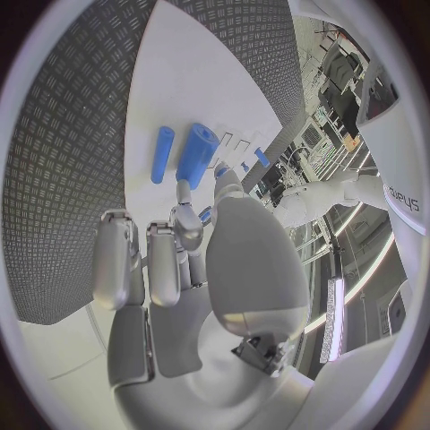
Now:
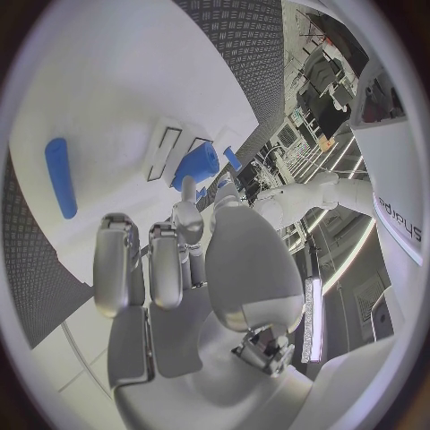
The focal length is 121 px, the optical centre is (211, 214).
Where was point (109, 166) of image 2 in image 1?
[180, 154]
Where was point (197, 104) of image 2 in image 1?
[238, 115]
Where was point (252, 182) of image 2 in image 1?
[277, 184]
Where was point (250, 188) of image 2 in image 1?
[275, 190]
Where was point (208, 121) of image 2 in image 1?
[244, 127]
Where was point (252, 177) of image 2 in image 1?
[277, 179]
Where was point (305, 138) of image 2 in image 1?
[330, 138]
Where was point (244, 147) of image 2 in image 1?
[269, 149]
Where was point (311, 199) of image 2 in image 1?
[333, 196]
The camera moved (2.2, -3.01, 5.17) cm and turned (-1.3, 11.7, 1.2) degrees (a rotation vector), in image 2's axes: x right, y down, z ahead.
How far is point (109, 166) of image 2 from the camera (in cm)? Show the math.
Same point in image 1: (180, 154)
Lens distortion: too large to triangulate
Depth by eye ≈ 8.5 cm
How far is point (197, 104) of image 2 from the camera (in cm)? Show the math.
Same point in image 1: (238, 115)
Lens distortion: too large to triangulate
Depth by eye ≈ 11.1 cm
